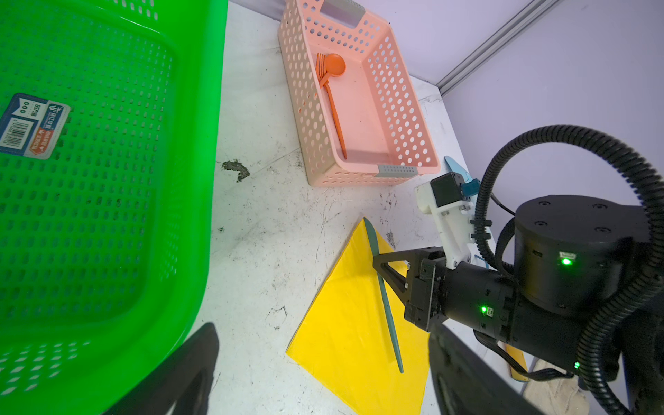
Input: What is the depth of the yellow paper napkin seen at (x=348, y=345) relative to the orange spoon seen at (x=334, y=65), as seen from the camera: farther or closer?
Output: Closer.
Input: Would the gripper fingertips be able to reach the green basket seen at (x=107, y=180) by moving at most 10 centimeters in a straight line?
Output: Nope.
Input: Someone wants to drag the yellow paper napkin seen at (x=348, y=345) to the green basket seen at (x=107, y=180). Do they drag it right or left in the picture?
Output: Left.
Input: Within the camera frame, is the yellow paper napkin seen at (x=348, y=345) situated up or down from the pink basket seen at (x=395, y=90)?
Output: Down.
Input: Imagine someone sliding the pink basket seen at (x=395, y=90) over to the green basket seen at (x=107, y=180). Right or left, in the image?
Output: Left.
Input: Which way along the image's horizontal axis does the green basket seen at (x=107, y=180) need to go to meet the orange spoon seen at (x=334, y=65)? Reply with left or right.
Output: Right.
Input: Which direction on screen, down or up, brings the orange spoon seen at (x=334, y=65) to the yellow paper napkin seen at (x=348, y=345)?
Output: Down.
